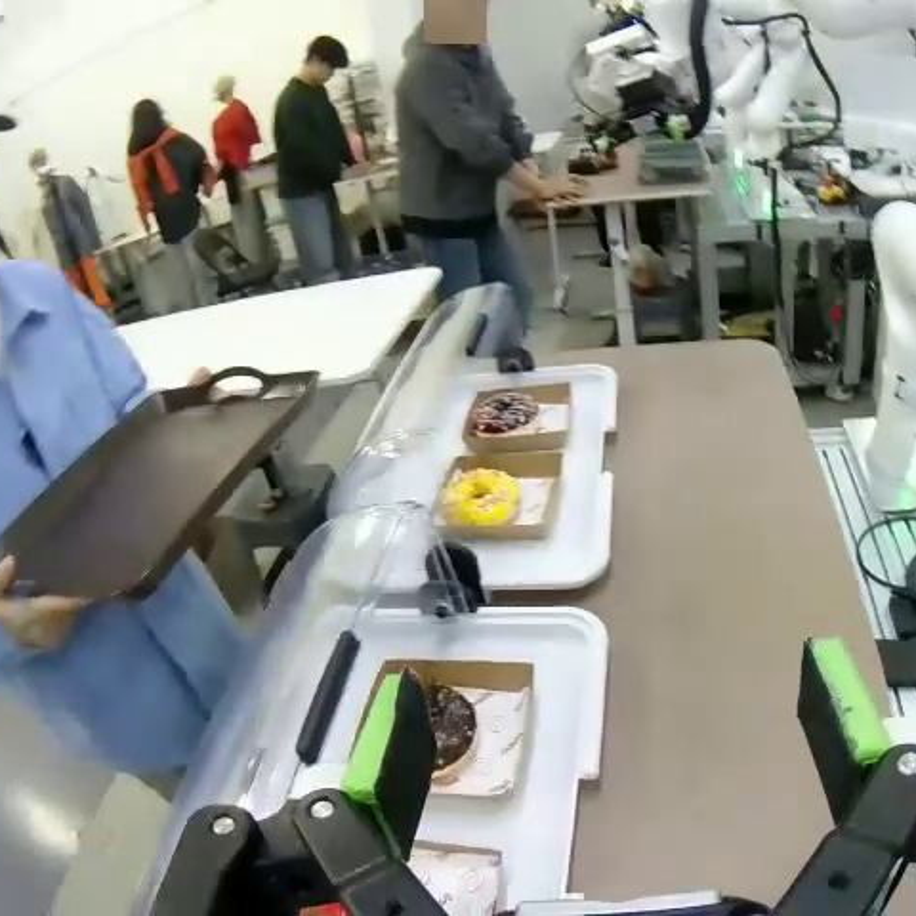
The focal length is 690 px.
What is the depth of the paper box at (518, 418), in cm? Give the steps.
Real span ≈ 14.5 cm
Edges: (463, 421), (570, 416)
Span in pixels = √((570 − 463)² + (421 − 416)²) = 107 px
Depth = focal length × real span ÷ span in pixels = 690 × 14.5 ÷ 107 = 93.5 cm
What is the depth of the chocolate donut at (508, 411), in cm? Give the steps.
Real span ≈ 9.1 cm
Edges: (472, 424), (535, 402)
Span in pixels = √((535 − 472)² + (424 − 402)²) = 67 px
Depth = focal length × real span ÷ span in pixels = 690 × 9.1 ÷ 67 = 93.7 cm
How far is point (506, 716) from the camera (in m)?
0.564
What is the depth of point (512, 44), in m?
3.708
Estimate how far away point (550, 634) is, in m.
0.626
